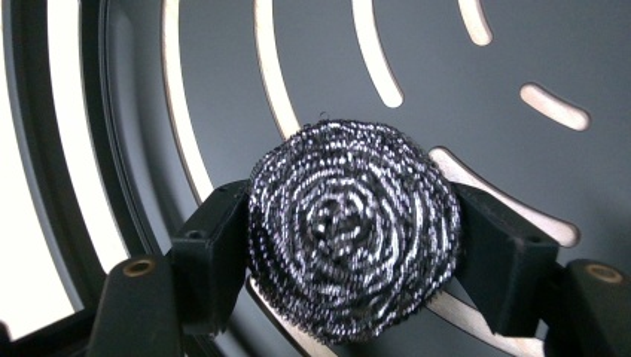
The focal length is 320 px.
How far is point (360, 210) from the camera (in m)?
0.066
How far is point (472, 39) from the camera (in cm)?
12.2
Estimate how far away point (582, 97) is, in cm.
11.4
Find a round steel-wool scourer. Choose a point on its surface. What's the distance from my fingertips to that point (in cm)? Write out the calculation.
Where the fingertips would meet: at (340, 197), depth ≈ 11.2 cm
Round steel-wool scourer: at (356, 210), depth ≈ 6.7 cm
Forward = object depth - fingertip depth = 6.7 - 11.2 = -4.5 cm
Right of the fingertips ≈ 0.0 cm
Down from the fingertips ≈ 0.0 cm
Distance = sqrt(forward^2 + right^2 + down^2) = sqrt((-4.5)^2 + 0.0^2 + 0.0^2) = 4.5 cm
